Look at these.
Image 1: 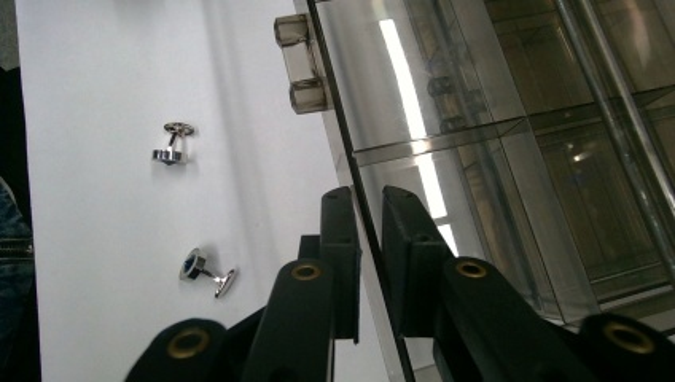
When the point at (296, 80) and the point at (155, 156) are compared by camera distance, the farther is the point at (155, 156).
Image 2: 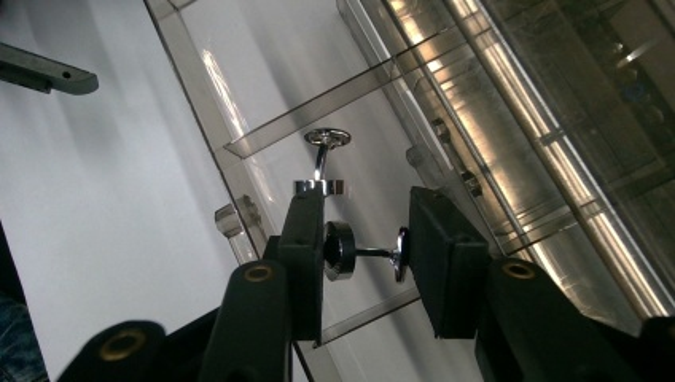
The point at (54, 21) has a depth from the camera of 22.7 cm.
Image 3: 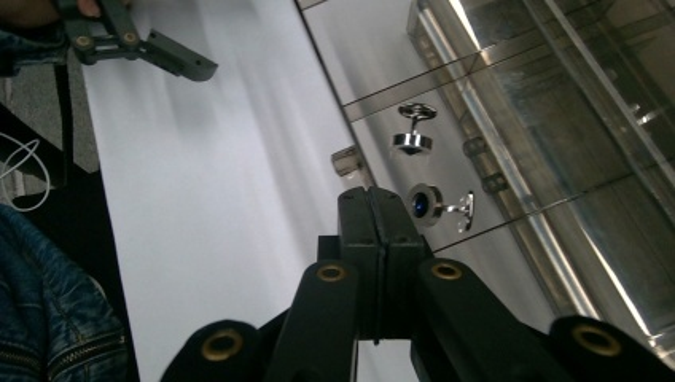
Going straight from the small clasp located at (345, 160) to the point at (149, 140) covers 17.6 cm.
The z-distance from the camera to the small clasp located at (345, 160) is 14.3 cm.
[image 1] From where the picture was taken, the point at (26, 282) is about 24.7 cm away.
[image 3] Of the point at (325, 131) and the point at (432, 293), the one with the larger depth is the point at (325, 131).
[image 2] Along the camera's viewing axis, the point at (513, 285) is 6.4 cm out.
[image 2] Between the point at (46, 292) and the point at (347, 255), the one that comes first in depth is the point at (347, 255).
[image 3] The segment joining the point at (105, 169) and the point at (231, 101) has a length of 10.1 cm.
